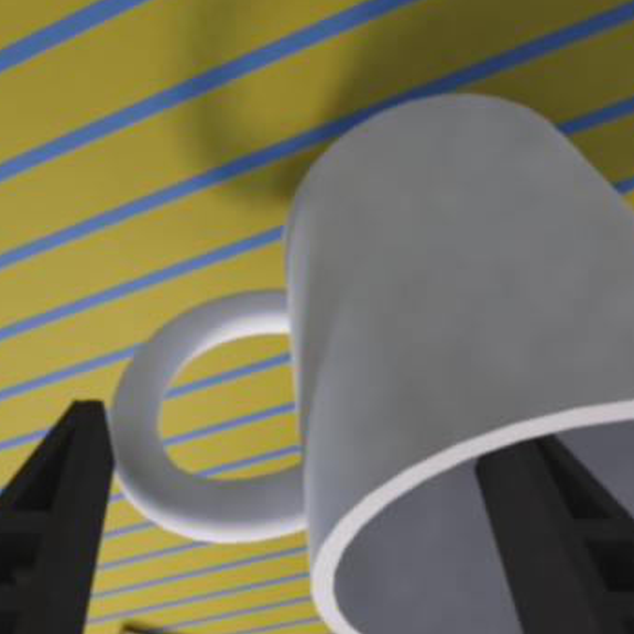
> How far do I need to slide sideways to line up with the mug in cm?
right by 1.6 cm
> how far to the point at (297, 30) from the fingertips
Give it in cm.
7.8 cm
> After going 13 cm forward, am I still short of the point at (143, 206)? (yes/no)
no
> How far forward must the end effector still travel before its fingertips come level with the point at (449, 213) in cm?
1.9 cm
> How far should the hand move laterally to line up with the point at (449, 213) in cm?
right by 2.3 cm
